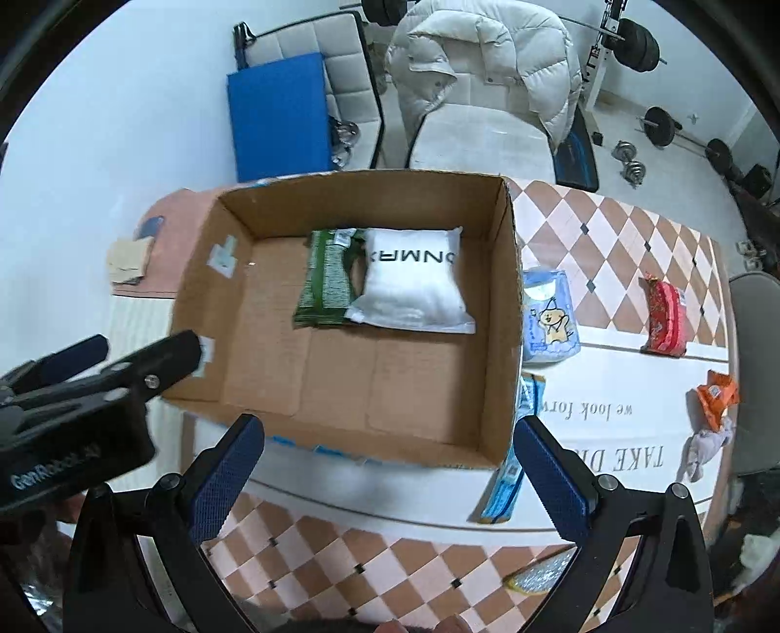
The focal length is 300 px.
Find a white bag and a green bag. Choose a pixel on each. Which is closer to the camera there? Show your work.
White bag: pixel (410, 288), depth ≈ 27.0 cm
Green bag: pixel (329, 293), depth ≈ 30.5 cm
Compare the depths: 27.0 < 30.5
Closer: white bag
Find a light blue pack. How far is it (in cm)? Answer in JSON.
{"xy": [551, 339], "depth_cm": 28.3}
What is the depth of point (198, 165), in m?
0.605
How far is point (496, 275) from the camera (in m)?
0.281
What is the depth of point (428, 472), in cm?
29.3
